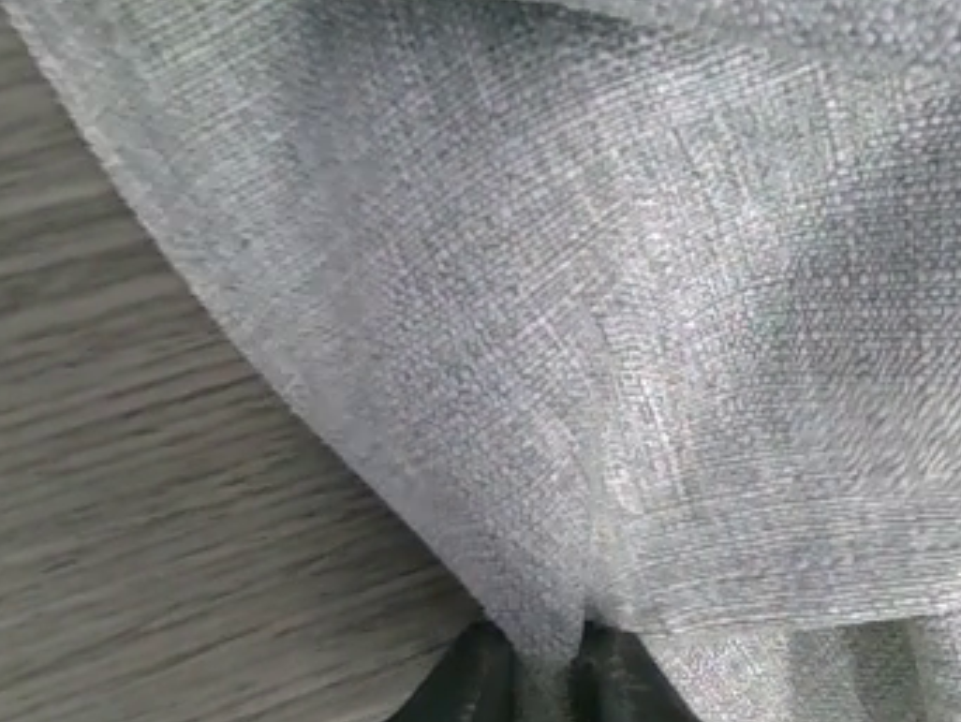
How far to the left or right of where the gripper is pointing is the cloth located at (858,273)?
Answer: right: 3.2 centimeters
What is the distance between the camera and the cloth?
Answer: ~11.4 centimeters
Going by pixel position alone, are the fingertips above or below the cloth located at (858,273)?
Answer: below
